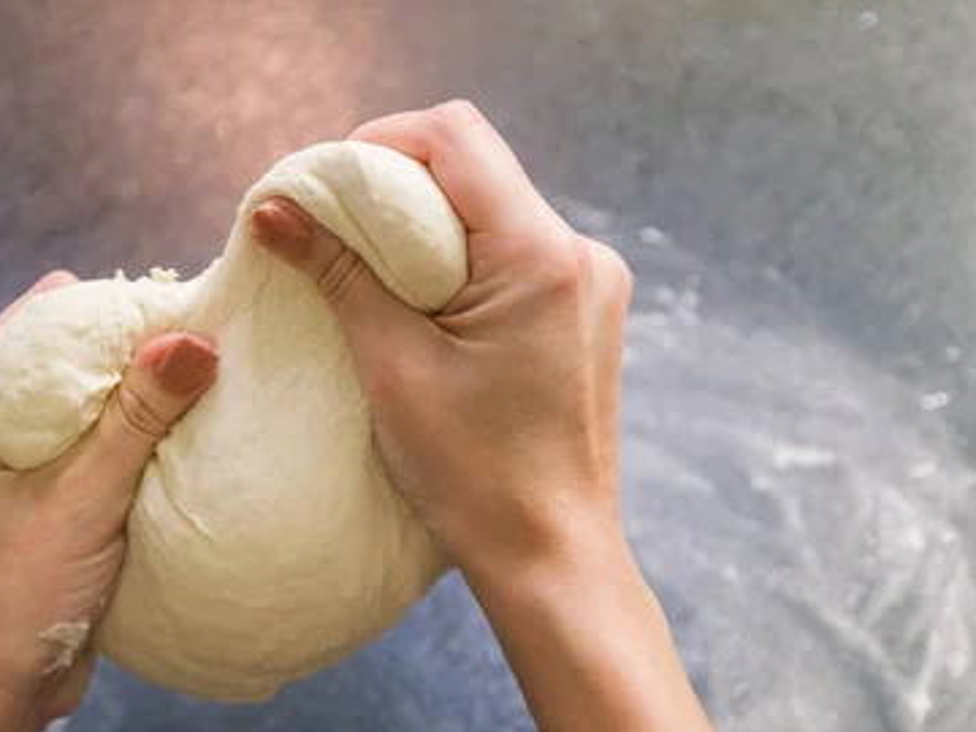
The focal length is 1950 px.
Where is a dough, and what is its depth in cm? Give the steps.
Pixel: (256, 445)
Opposite edges: (196, 689), (310, 147)
Apparent size = sqrt((310 - 196)^2 + (689 - 147)^2) = 554 px
Physical size: about 18.5 cm
Depth = focal length * physical size / apparent size = 1950 * 18.5 / 554 = 65.1 cm
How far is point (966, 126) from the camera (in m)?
0.872
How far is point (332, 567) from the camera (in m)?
0.654
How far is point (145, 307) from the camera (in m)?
0.671
